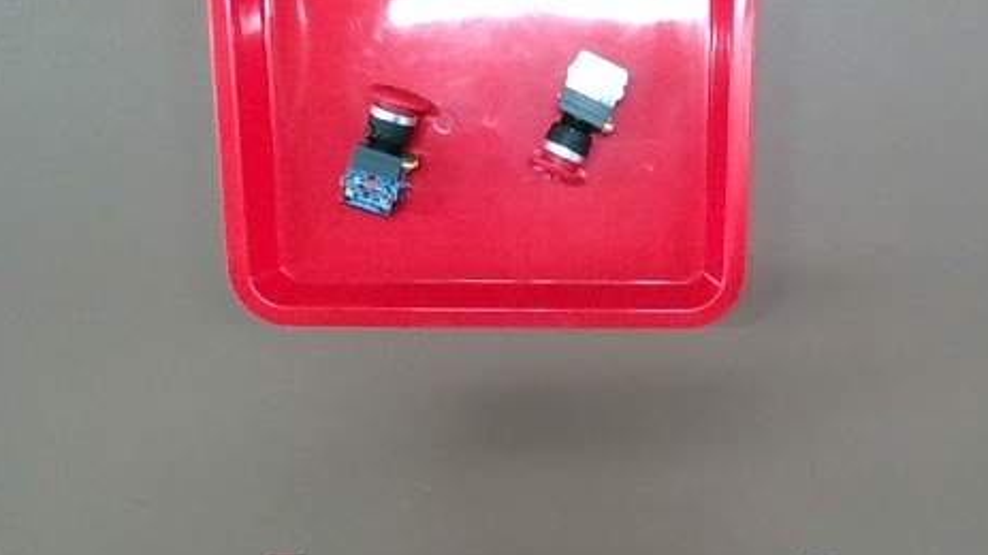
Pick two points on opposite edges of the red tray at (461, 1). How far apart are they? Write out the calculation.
Physical size ≈ 32.9 cm
Opposite edges: (218, 112), (750, 112)
Size in the image = 750 - 218 = 532 px
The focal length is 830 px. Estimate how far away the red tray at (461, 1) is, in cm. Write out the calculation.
Depth = focal length × physical size / size in the image = 830 × 32.9 / 532 = 51.3 cm
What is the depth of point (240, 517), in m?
0.585
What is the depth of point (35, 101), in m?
0.531
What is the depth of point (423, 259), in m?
0.555
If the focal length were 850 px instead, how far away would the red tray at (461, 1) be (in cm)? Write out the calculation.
Depth = focal length × physical size / size in the image = 850 × 32.9 / 532 = 52.6 cm
